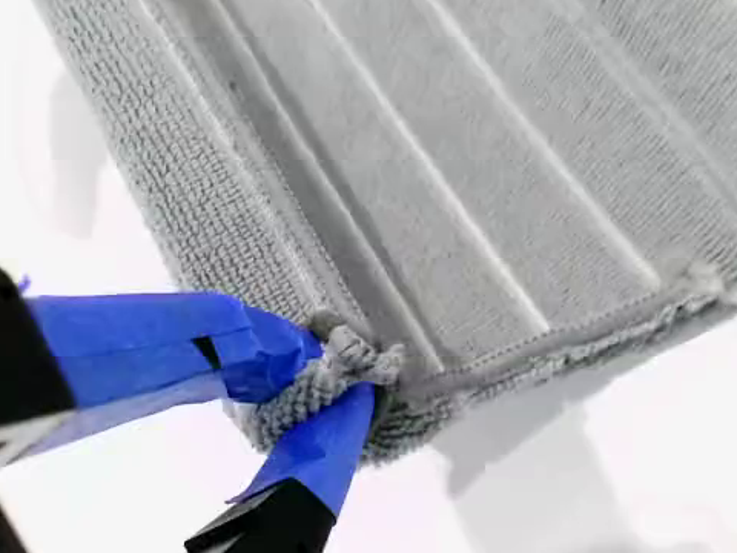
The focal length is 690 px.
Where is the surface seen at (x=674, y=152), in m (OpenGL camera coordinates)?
(0.070, 0.028, -0.156)

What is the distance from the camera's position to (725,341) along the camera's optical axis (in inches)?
6.03

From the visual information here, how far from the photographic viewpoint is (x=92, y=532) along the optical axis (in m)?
0.243

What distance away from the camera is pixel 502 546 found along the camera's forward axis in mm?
183

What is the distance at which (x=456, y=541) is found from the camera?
18.8cm

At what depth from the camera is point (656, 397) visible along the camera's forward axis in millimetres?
164

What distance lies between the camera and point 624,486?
0.170m

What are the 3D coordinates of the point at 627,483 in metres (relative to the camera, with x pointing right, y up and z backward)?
(0.065, -0.052, -0.169)

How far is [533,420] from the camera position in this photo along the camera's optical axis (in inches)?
6.90

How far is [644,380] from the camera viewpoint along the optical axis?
16.4 cm

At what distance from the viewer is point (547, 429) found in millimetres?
174
